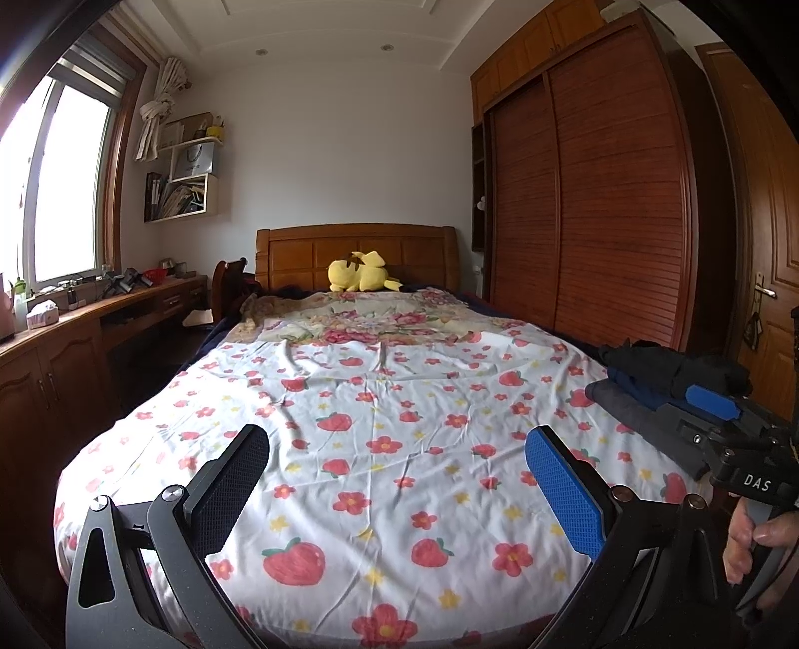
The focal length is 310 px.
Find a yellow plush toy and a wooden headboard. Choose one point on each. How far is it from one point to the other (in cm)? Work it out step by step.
Yellow plush toy: pixel (362, 271), depth ≈ 194.4 cm
Wooden headboard: pixel (417, 253), depth ≈ 213.2 cm
Difference in the image plane ≈ 39.6 cm
Depth difference = 213.2 - 194.4 = 18.8 cm
Distance = sqrt(difference in the image plane^2 + depth difference^2) = sqrt(39.6^2 + 18.8^2) = 43.8 cm
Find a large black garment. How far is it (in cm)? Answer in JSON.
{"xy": [650, 370], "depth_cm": 48.2}
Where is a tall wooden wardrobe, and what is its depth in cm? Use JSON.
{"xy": [608, 181], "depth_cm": 89.9}
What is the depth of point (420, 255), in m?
2.139
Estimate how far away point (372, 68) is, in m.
1.868
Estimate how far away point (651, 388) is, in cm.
46.4
